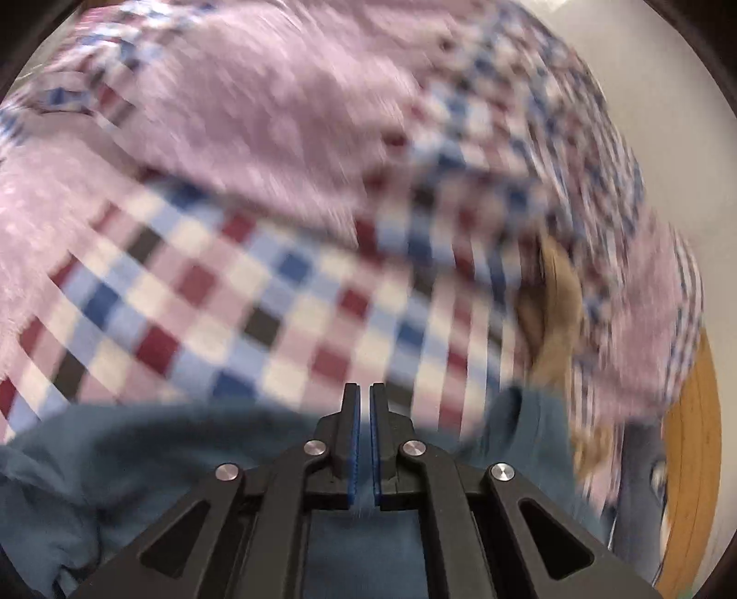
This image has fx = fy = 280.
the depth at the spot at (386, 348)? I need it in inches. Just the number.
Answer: 7.7
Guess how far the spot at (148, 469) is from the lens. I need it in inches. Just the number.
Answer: 3.5
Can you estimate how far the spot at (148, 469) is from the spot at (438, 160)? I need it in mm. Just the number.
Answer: 294
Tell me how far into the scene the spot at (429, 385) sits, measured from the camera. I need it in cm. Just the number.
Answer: 19.9
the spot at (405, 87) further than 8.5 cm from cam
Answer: Yes.
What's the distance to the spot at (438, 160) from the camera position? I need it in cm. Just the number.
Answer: 21.4
